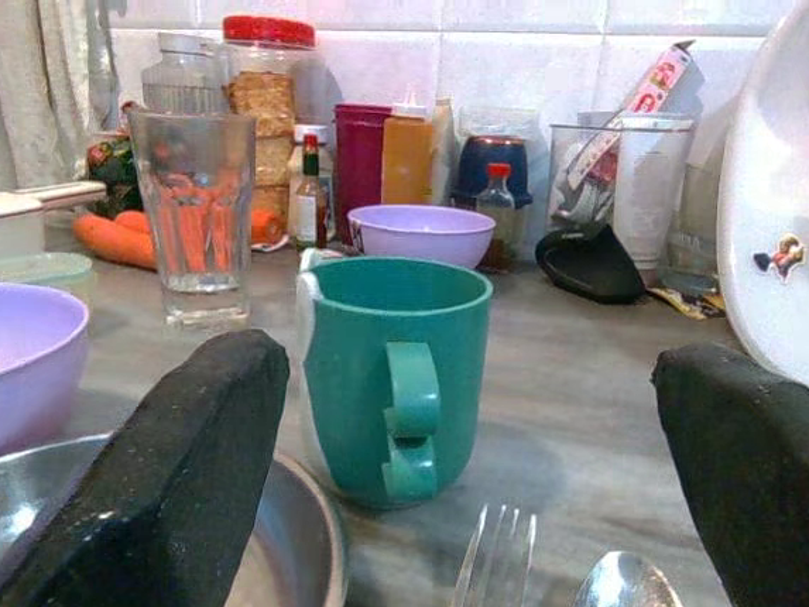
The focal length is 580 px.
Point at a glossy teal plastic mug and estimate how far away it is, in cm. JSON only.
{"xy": [393, 331], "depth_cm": 19.9}
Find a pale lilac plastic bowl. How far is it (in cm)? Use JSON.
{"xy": [31, 325], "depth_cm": 28.6}
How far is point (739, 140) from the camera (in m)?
0.392
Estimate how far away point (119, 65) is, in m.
0.859
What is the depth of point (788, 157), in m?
0.377
